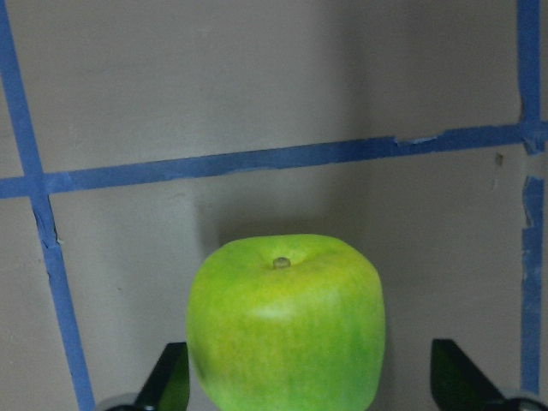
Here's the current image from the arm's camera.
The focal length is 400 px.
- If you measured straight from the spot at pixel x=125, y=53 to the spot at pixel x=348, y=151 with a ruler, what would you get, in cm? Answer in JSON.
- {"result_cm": 11.3}
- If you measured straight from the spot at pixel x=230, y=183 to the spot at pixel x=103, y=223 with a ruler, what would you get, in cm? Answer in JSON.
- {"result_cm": 6.8}
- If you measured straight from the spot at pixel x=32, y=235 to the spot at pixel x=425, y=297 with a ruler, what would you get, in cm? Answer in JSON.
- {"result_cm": 20.2}
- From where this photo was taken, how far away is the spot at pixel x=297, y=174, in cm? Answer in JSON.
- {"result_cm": 19.1}
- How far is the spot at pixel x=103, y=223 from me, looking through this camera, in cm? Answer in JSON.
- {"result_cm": 19.9}
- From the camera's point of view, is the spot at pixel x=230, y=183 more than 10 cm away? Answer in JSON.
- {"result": true}
